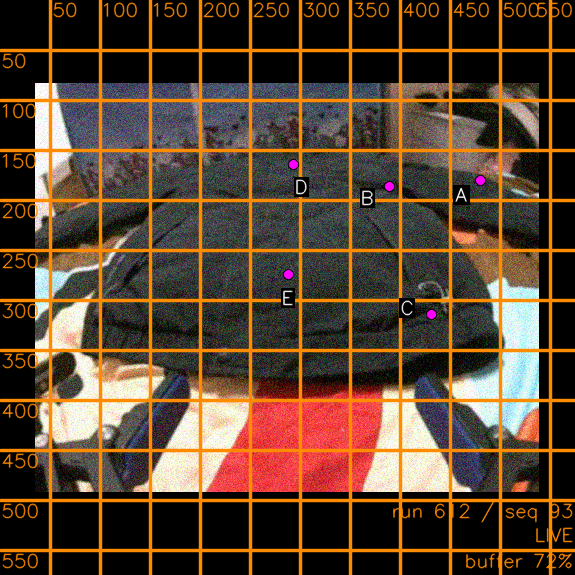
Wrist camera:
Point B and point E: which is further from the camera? point B
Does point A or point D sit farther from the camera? point D
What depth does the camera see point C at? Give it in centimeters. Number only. 23.9
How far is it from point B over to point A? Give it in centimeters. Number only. 22.2
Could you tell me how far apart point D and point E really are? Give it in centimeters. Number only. 40.4
